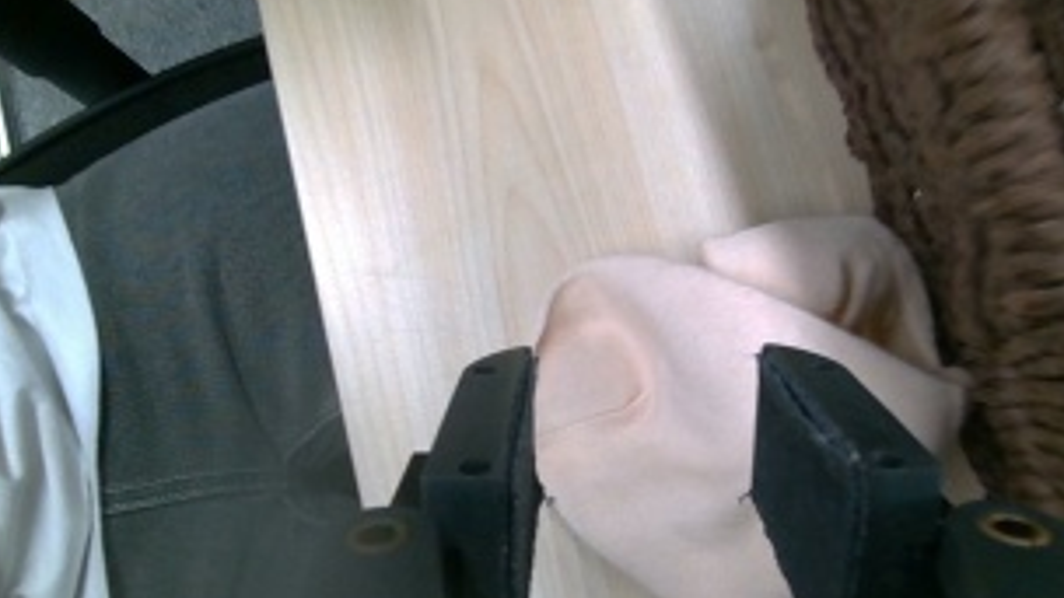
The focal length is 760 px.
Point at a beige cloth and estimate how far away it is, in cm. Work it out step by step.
Location: (659, 326)
Endpoints: (589, 544), (884, 230)
Size in the image = sqrt((884 - 589)**2 + (544 - 230)**2) = 431 px
Actual size ~ 10.7 cm
Distance = focal length * actual size / size in the image = 760 * 10.7 / 431 = 18.9 cm
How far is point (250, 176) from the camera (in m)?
0.347
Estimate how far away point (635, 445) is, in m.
0.201
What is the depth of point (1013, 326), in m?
0.096
